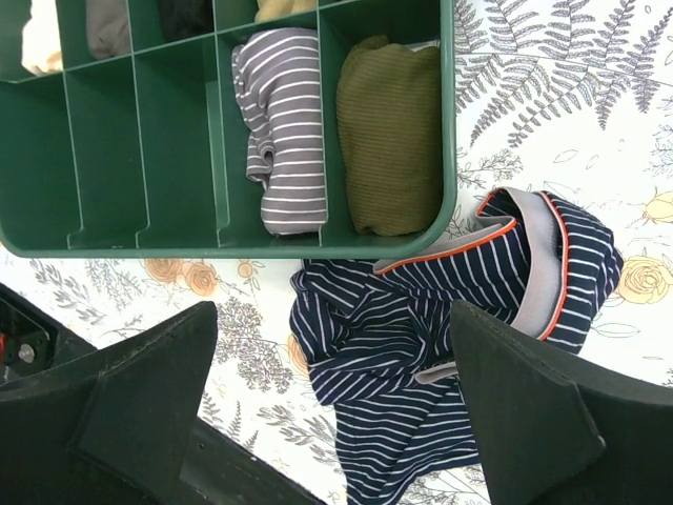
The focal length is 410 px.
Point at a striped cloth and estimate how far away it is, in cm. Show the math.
Position in the image: (277, 68)
Edge pixels: (273, 30), (284, 234)
Size in the image = sqrt((284 - 273)^2 + (234 - 30)^2) = 204 px
Actual size ≈ 10.4 cm
Distance = focal length * actual size / size in the image = 410 * 10.4 / 204 = 20.9 cm
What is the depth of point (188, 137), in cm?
27.8
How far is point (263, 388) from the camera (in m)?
0.32
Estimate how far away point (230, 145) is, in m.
0.23
